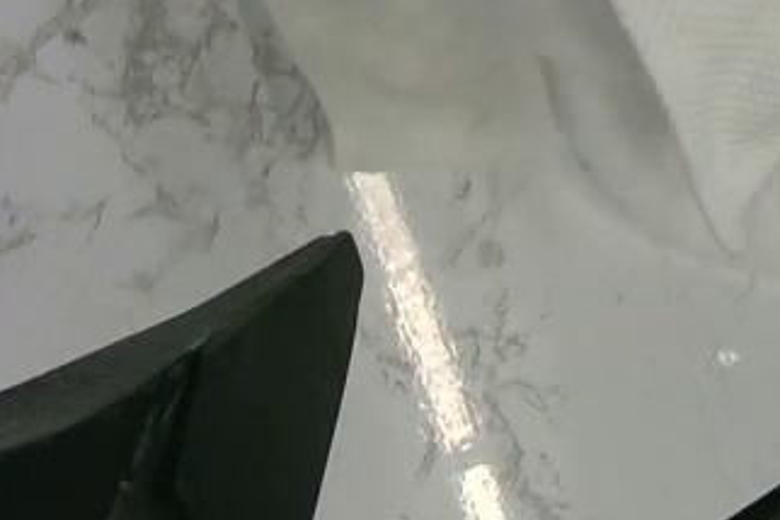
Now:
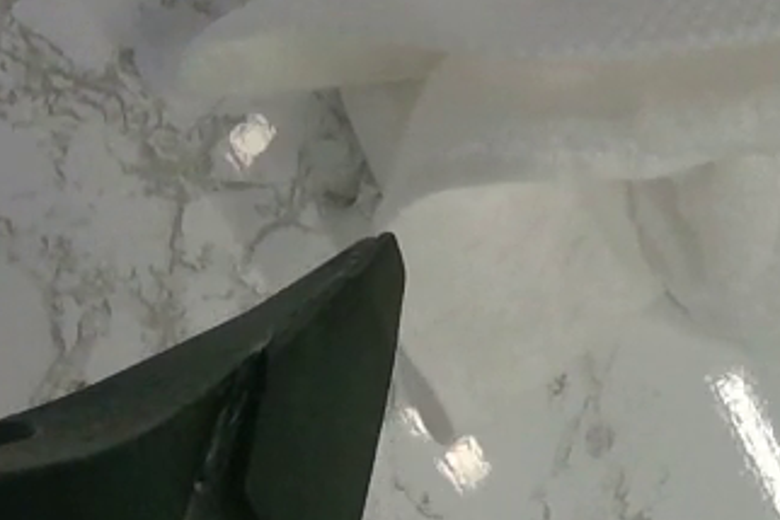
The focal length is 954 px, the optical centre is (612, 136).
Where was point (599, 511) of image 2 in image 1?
[477, 317]
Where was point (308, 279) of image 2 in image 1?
on the gripper
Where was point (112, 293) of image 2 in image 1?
out of view
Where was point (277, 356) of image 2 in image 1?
on the gripper
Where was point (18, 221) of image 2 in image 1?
out of view
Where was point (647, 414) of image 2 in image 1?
[541, 251]
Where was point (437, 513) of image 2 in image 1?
hidden
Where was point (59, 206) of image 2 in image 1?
out of view
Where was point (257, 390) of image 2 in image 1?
on the gripper
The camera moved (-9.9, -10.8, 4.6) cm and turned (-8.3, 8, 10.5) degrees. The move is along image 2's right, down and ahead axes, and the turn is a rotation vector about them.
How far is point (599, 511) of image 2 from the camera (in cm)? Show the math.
Same point in image 1: (477, 317)
Lens distortion: small
With the camera's turn undone = (477, 317) rotated by (8.3, -8, -10.5) degrees = (365, 214)
Parallax in y = 214 − 511 = -297 px
Pixels from centre = 214 − 136 = 78 px
Depth = (focal length × move down − pixels from centre × move ahead) / parallax = (954 × (-10.8) − 78 × 4.6) / (-297) = (-10303.2 − 358.8) / (-297) = -10662 / (-297) = 35.9 cm
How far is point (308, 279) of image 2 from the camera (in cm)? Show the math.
Same point in image 1: it moves with the camera, so can't triangulate
Depth ≈ 12.0 cm
